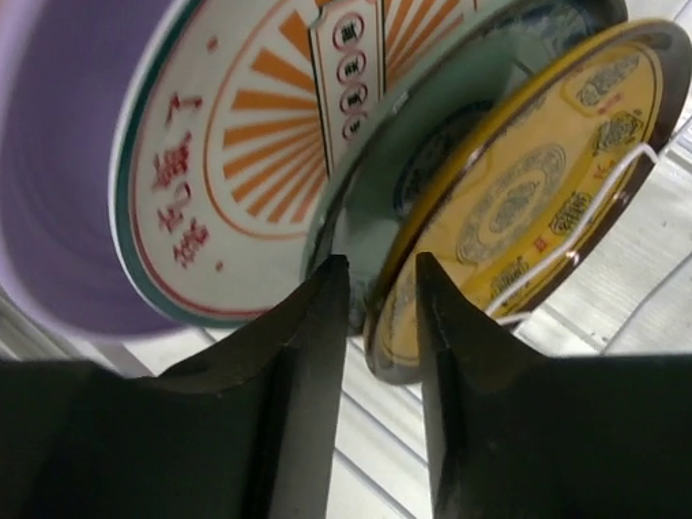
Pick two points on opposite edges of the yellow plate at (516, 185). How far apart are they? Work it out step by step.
True size ≈ 12.6 cm
Opposite edges: (365, 333), (681, 29)
Size in pixels = √((681 - 365)² + (333 - 29)²) = 438 px
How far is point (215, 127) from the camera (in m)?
0.139
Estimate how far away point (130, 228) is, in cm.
12.6
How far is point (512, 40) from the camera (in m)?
0.160
